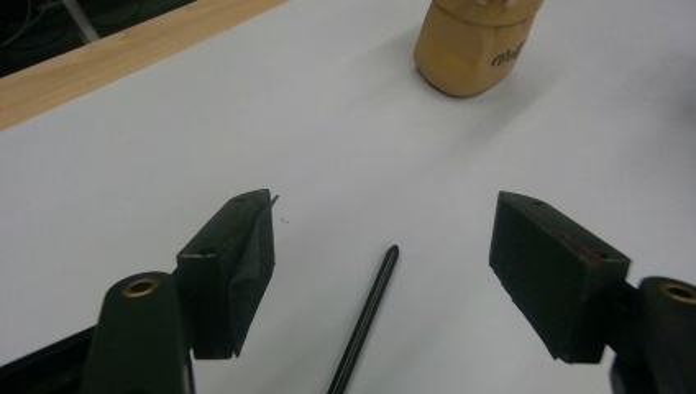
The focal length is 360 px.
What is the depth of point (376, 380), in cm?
17.5
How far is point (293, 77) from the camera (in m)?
0.294
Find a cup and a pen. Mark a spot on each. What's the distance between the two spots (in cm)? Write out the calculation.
Cup: at (471, 50), depth ~ 24.6 cm
Pen: at (366, 320), depth ~ 18.6 cm
Difference in the image plane ~ 18.3 cm
Depth difference = 24.6 - 18.6 = 6.0 cm
Total distance = sqrt(difference in the image plane**2 + depth difference**2) = sqrt(18.3**2 + 6.0**2) = 19.3 cm
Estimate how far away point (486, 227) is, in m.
0.222
